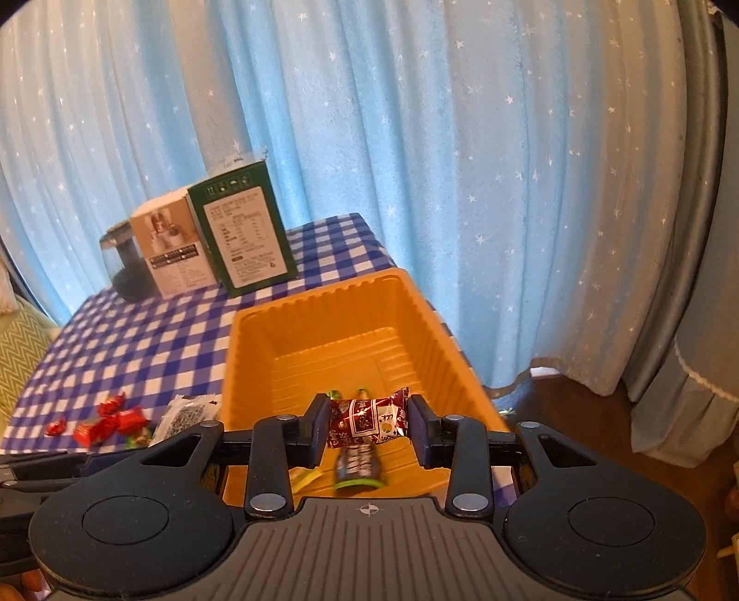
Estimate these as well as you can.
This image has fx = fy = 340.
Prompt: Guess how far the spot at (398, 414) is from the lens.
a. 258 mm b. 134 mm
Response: b. 134 mm

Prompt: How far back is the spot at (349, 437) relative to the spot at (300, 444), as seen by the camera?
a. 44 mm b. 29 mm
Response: a. 44 mm

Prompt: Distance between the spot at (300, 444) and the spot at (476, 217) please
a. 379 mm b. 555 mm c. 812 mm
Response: c. 812 mm

